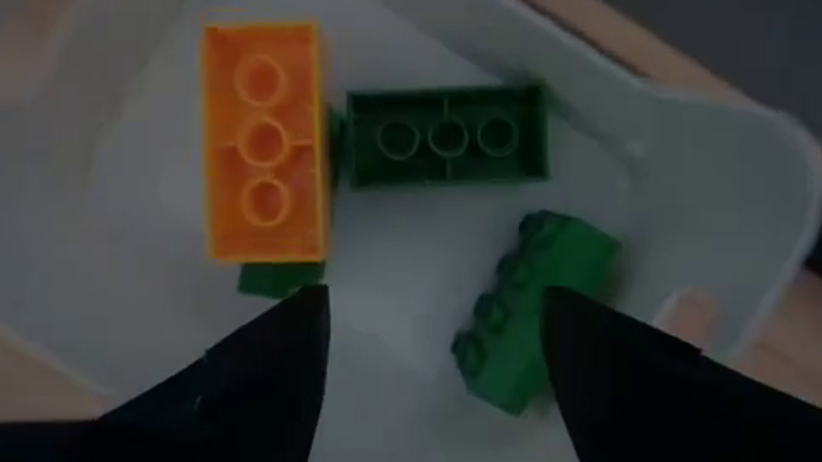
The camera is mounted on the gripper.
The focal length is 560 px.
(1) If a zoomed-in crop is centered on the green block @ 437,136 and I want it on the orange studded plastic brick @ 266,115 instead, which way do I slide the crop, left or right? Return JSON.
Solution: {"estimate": "left"}
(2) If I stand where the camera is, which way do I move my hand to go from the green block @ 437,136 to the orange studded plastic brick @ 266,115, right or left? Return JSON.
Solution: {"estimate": "left"}
